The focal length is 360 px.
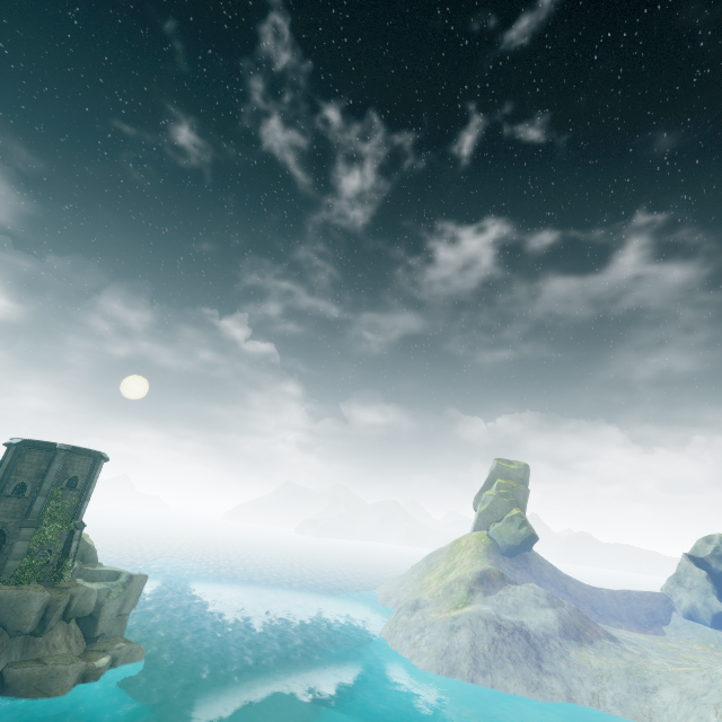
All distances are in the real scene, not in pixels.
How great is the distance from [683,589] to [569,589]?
44.5ft

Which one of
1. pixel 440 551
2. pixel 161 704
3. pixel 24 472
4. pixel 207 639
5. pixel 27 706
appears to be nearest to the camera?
pixel 27 706

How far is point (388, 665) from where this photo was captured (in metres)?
35.9

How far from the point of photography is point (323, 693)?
119ft

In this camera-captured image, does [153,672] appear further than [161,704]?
Yes

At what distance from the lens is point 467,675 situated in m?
31.7

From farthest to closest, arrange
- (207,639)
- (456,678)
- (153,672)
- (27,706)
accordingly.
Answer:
1. (207,639)
2. (153,672)
3. (456,678)
4. (27,706)

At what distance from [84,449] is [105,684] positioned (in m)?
17.2

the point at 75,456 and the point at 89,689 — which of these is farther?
the point at 75,456

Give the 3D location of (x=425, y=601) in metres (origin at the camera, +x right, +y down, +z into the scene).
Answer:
(7.72, 28.67, 42.97)

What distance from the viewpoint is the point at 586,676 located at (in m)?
31.5

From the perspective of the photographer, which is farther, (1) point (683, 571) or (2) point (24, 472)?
(1) point (683, 571)

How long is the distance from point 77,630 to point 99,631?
188cm

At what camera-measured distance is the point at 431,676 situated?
3219 cm

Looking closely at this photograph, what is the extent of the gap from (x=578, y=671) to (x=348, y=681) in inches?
859

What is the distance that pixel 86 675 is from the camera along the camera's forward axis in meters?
24.2

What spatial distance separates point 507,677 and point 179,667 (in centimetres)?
4198

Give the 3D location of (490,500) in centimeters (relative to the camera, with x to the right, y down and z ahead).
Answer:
(2353, 2538, 6575)

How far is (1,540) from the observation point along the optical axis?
2569 cm

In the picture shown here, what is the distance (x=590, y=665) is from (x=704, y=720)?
8911mm

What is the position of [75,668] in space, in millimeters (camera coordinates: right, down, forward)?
(-18616, 20012, 23500)

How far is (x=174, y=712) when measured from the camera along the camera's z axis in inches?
1288

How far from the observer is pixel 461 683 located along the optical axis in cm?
3125
